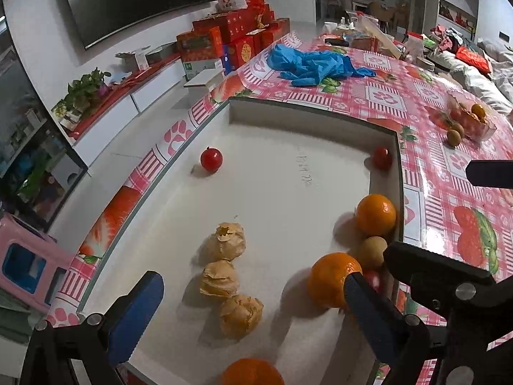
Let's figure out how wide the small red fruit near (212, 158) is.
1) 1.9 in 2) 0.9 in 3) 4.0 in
2) 0.9 in

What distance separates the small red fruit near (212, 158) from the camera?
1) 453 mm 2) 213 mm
2) 213 mm

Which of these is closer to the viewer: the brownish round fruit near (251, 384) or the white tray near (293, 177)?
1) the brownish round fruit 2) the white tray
1) the brownish round fruit

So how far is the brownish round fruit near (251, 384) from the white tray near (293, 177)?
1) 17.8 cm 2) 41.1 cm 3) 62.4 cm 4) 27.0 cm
1) 17.8 cm

